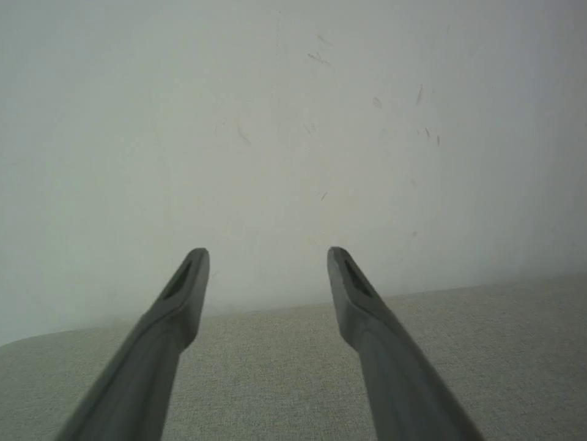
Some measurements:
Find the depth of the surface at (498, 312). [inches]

roughly 14.2 inches

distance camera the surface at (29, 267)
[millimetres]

roughly 484 millimetres

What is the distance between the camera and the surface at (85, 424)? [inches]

roughly 2.0 inches

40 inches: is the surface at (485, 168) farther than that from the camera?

no

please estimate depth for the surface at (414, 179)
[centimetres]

roughly 48.8 centimetres

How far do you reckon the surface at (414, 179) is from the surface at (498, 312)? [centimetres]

roughly 22.0 centimetres

